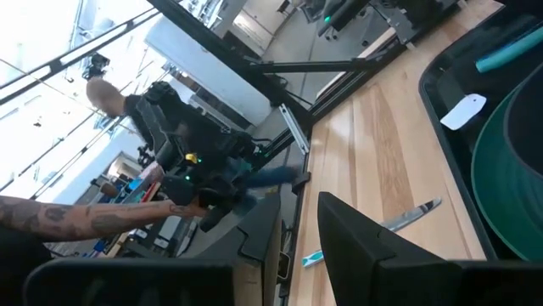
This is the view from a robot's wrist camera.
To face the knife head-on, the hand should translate 165 millimetres right and 134 millimetres down.
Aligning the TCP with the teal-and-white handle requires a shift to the right.
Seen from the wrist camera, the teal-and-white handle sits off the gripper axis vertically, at 254 millimetres down.
